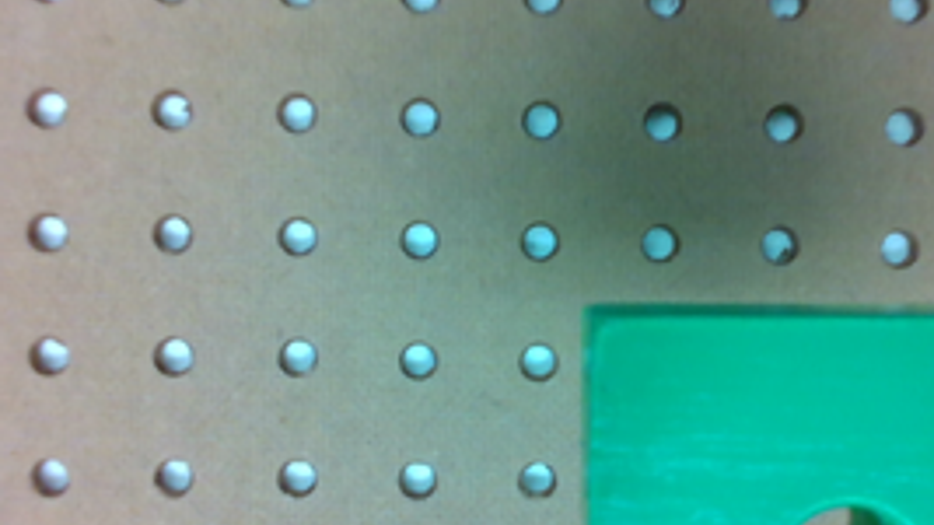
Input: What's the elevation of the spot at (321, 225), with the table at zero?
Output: Its height is 0.0 centimeters.
